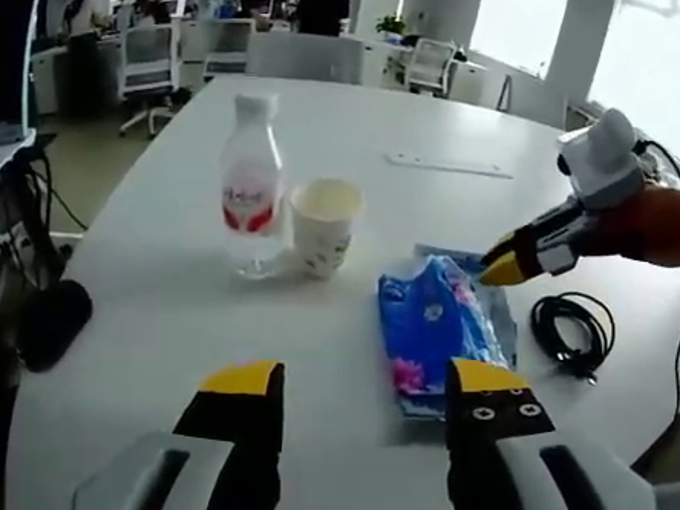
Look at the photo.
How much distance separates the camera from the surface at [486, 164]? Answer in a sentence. The distance from the camera to the surface at [486, 164] is 61.6 centimetres.
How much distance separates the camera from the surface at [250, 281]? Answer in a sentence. The distance from the camera to the surface at [250, 281] is 30.7 centimetres.
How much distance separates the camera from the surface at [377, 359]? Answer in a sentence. The distance from the camera to the surface at [377, 359] is 26.2 centimetres.
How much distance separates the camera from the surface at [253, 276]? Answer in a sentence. The distance from the camera to the surface at [253, 276] is 30.8 centimetres.
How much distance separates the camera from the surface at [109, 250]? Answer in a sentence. The distance from the camera to the surface at [109, 250] is 30.0 centimetres.
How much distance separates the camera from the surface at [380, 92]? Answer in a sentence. The distance from the camera to the surface at [380, 92] is 93.7 centimetres.
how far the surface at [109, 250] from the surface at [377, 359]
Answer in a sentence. The distance of the surface at [109, 250] from the surface at [377, 359] is about 30.7 centimetres.
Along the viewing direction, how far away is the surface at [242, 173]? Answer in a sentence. The image puts the surface at [242, 173] at a depth of 23.4 centimetres.
